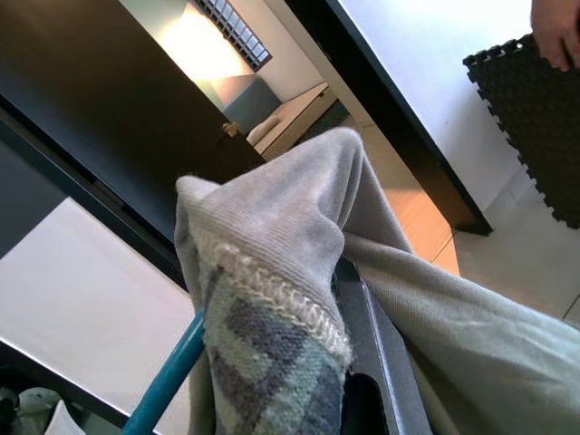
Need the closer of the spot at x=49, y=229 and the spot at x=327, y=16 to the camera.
the spot at x=49, y=229
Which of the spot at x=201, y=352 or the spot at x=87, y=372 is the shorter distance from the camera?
the spot at x=201, y=352
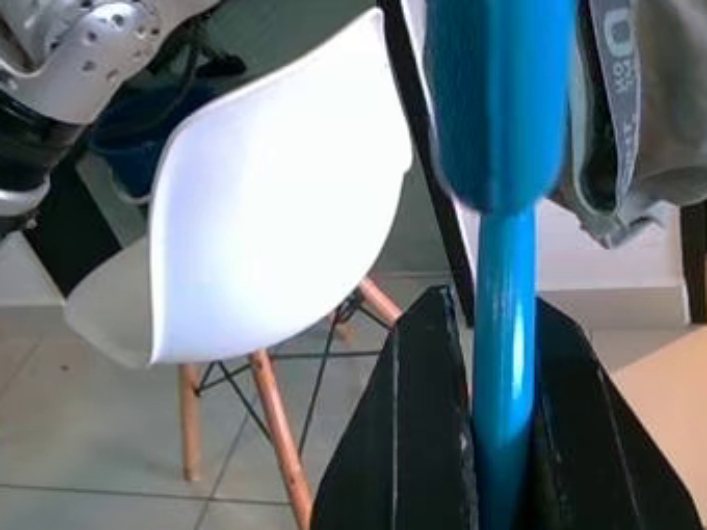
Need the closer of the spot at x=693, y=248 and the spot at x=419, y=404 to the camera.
the spot at x=419, y=404
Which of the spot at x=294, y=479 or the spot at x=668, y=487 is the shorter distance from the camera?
the spot at x=668, y=487
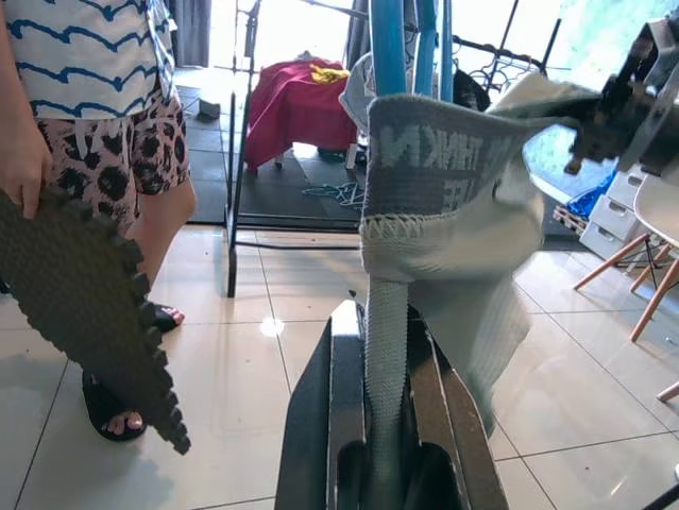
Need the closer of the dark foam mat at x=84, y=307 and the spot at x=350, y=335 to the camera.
the spot at x=350, y=335
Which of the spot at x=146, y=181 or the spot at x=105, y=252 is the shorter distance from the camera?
the spot at x=105, y=252
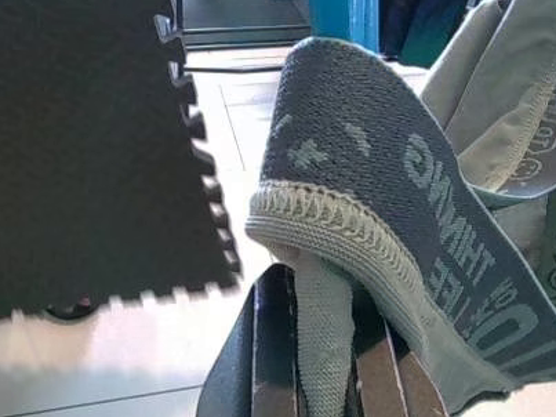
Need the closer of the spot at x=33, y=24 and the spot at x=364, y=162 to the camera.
the spot at x=364, y=162
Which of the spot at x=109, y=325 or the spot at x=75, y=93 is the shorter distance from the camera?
the spot at x=75, y=93
